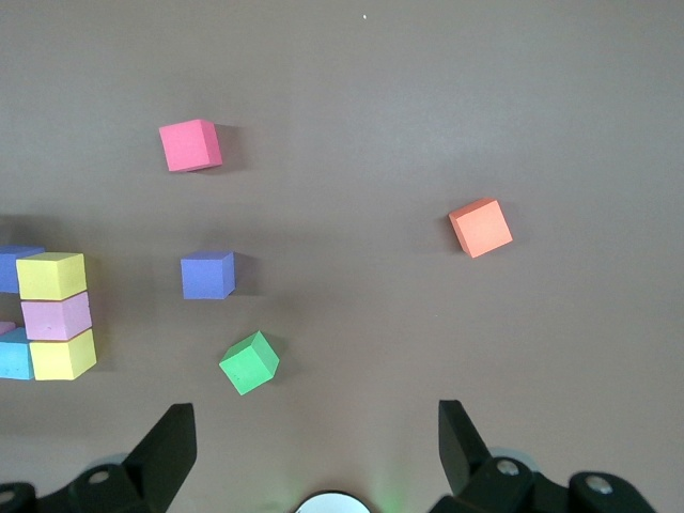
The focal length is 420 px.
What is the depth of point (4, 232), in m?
0.650
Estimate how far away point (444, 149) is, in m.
0.604
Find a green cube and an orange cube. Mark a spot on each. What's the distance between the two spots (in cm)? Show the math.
Green cube: at (248, 363), depth: about 61.4 cm
Orange cube: at (481, 227), depth: about 56.5 cm
Offset across the image: about 38.6 cm
Depth offset = 61.4 - 56.5 = 4.9 cm
Distance = sqrt(offset across the image^2 + depth offset^2) = sqrt(38.6^2 + 4.9^2) = 38.9 cm
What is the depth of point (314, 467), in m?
0.719
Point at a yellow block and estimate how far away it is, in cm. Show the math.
Location: (50, 277)
Edges: (51, 252), (51, 299)
Size in pixels = 299 - 252 = 47 px
True size: about 7.2 cm
Distance = focal length * true size / size in pixels = 420 * 7.2 / 47 = 64.3 cm
